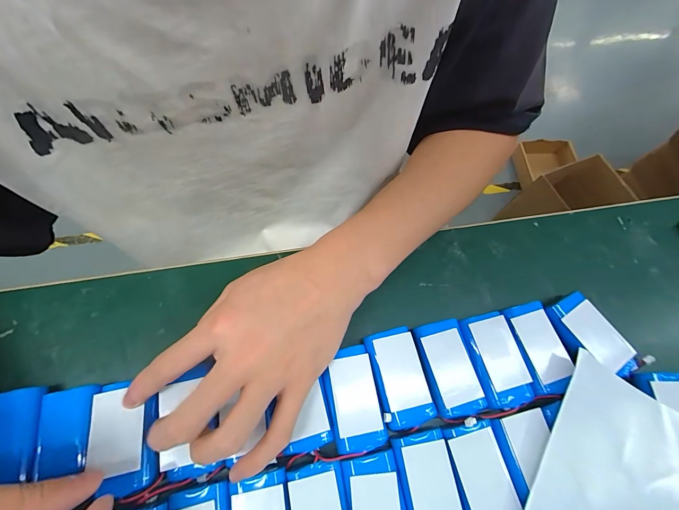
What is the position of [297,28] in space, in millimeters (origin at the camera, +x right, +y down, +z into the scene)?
(-24, -131, 186)

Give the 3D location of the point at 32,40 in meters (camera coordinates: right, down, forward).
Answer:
(-0.157, -0.110, 0.164)

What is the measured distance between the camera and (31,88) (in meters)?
0.187

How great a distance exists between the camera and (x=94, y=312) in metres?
0.258

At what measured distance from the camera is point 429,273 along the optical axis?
11.36 inches

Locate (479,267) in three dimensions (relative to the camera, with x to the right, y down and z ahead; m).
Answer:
(0.127, 0.011, 0.292)

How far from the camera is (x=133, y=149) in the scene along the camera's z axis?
23.9 centimetres

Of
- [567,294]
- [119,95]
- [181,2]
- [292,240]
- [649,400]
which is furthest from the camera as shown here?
[292,240]

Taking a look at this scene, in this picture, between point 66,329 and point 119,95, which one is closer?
point 119,95

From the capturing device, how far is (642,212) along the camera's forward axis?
1.068 ft

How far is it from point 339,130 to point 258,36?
0.337ft

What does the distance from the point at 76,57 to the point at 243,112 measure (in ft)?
0.307

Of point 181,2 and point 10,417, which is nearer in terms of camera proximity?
point 181,2

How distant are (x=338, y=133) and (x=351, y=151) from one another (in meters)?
0.023

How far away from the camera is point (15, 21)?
0.157 meters

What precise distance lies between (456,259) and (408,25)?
7.36 inches

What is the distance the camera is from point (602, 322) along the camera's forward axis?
257 mm

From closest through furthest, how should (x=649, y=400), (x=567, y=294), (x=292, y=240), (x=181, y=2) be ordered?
1. (x=181, y=2)
2. (x=649, y=400)
3. (x=567, y=294)
4. (x=292, y=240)

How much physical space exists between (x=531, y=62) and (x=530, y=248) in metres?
0.157

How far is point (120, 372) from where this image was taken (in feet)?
0.793

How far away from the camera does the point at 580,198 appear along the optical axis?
96.8 cm

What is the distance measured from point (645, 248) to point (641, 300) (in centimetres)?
5.7

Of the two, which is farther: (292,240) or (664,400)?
(292,240)
